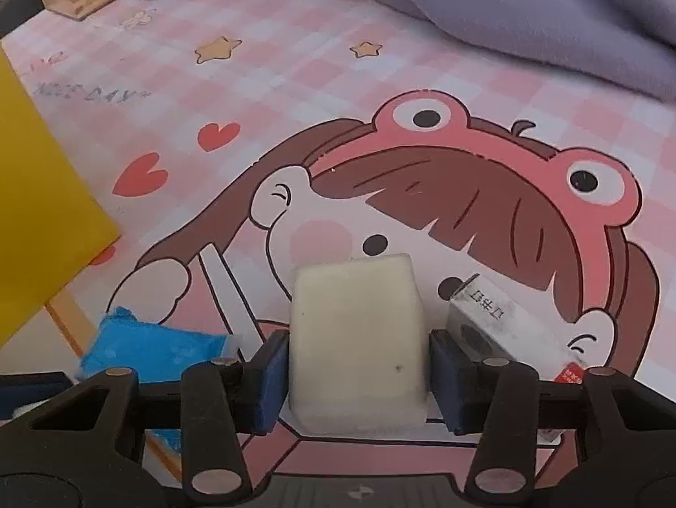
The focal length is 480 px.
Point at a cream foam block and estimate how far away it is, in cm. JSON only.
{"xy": [354, 314], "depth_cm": 13.8}
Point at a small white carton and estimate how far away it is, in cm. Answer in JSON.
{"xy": [508, 332], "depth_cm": 13.9}
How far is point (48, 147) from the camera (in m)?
0.169
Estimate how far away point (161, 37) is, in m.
0.353
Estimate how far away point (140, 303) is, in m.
0.196
